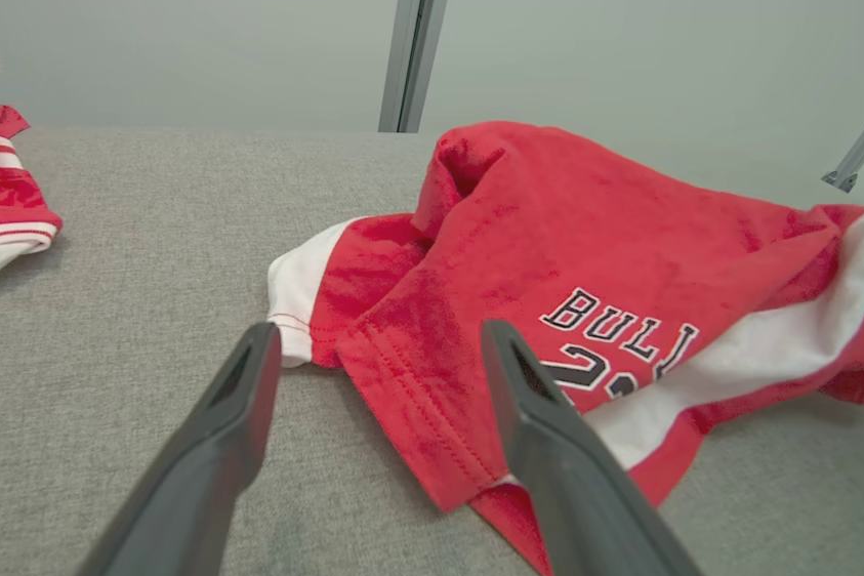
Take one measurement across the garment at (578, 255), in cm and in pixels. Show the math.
True span ~ 14.7 cm
Edges: (509, 122), (689, 465)
Apparent span = sqrt((689 - 509)**2 + (465 - 122)**2) = 387 px
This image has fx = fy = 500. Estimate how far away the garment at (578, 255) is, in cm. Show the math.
Depth = focal length * true span / apparent span = 500 * 14.7 / 387 = 19.0 cm
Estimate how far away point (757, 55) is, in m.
0.805
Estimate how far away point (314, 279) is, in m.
0.194
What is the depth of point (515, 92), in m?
0.740
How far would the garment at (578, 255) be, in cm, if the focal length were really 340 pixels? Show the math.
Depth = focal length * true span / apparent span = 340 * 14.7 / 387 = 12.9 cm
